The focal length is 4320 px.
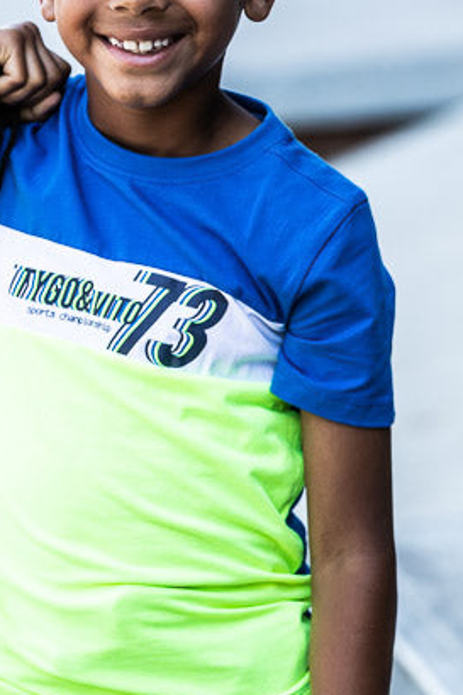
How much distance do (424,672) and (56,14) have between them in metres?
2.60

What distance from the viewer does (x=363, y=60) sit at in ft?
44.4

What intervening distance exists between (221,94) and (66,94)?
249 mm

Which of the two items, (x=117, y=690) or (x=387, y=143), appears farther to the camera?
(x=387, y=143)

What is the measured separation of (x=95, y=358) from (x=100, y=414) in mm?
57

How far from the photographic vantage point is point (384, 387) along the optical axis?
14.1ft

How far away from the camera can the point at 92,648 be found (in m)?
4.41

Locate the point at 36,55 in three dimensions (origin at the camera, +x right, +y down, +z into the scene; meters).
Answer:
(-0.21, -0.31, 4.66)

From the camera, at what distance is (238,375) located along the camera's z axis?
4395 mm

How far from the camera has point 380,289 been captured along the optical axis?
434cm

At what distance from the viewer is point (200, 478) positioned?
14.5ft

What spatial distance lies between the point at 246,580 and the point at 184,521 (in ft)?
0.38

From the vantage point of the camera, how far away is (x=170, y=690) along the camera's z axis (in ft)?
14.5

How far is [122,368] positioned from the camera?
4.41 m

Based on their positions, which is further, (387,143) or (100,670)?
(387,143)

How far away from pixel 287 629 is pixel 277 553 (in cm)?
9

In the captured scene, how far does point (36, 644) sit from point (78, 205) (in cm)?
46

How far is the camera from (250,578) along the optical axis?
447cm

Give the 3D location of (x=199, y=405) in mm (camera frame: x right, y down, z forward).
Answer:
(-33, 59, 4392)

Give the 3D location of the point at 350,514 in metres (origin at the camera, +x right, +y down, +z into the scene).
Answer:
(0.12, 0.17, 4.37)
